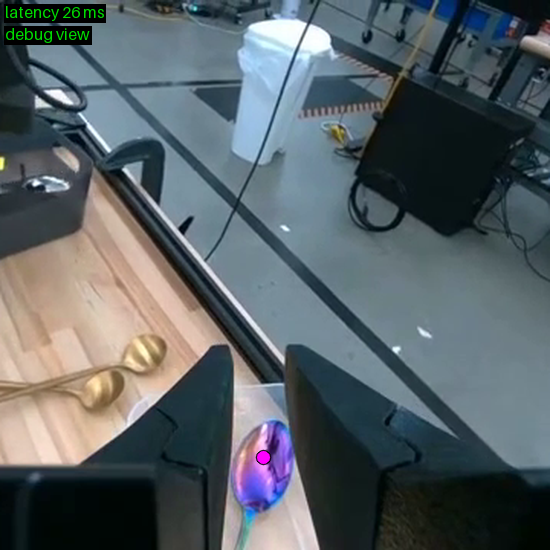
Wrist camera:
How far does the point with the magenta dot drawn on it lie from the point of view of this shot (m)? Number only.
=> 0.36
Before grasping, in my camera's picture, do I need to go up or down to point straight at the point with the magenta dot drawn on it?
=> down
